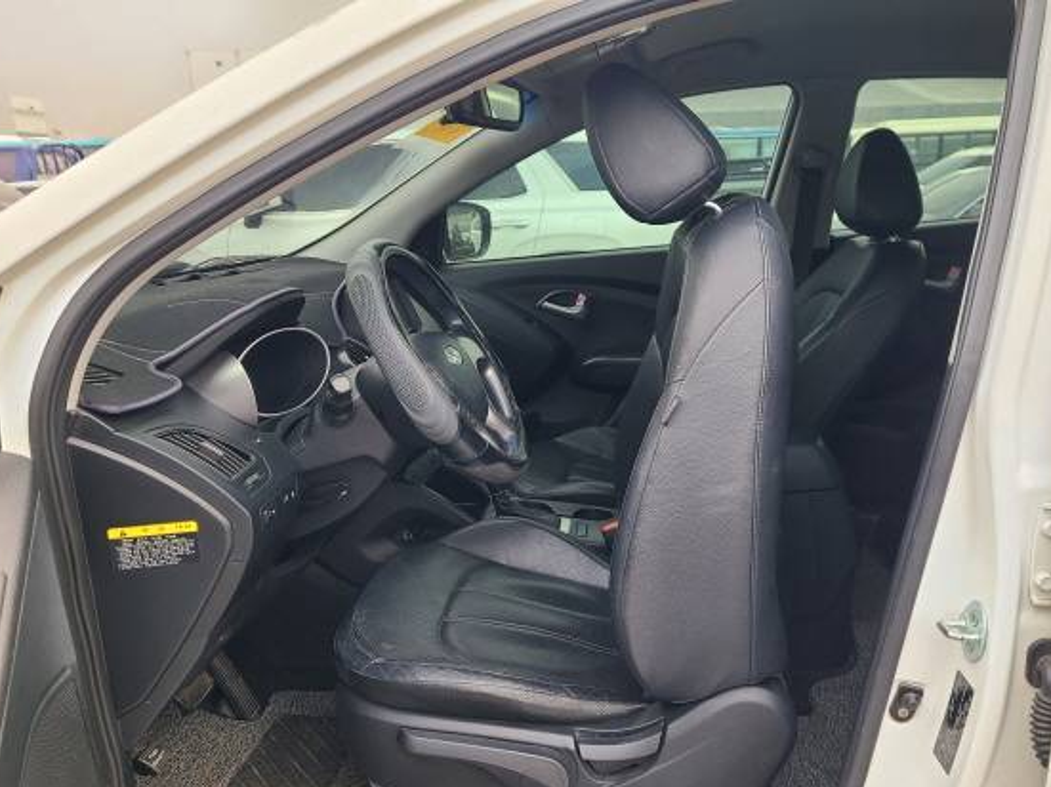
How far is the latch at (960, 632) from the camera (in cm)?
87.5
